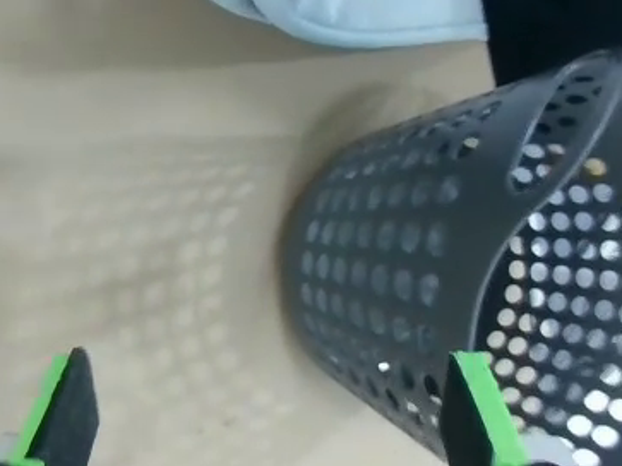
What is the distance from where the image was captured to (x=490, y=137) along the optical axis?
0.26m

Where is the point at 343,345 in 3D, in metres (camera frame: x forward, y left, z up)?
(0.350, -0.019, -0.064)

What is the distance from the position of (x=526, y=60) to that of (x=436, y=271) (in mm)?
322

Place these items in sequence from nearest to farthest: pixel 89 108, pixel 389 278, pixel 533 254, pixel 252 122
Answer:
1. pixel 389 278
2. pixel 89 108
3. pixel 252 122
4. pixel 533 254

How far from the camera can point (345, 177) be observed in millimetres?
373

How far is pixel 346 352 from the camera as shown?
349 millimetres

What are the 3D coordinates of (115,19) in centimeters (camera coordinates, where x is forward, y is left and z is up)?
(34.6, 11.8, 12.9)

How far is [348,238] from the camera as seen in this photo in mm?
341

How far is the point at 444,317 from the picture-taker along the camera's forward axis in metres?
0.26

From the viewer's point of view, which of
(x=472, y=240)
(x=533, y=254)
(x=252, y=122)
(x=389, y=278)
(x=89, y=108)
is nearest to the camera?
(x=472, y=240)

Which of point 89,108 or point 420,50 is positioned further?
point 420,50

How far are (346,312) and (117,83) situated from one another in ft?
0.62

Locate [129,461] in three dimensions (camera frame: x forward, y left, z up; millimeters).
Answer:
(372, 115, -150)

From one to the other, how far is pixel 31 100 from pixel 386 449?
37.1 centimetres

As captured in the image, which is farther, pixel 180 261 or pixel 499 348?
pixel 499 348

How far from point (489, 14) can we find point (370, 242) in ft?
0.98

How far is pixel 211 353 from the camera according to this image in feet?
1.30

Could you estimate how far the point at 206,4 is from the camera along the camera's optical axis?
37.6cm

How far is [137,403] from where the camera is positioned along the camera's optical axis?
1.222 feet

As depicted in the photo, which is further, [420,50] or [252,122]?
[420,50]

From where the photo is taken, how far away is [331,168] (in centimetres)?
40.7

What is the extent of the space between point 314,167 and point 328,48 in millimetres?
86

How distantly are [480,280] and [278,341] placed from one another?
0.707ft
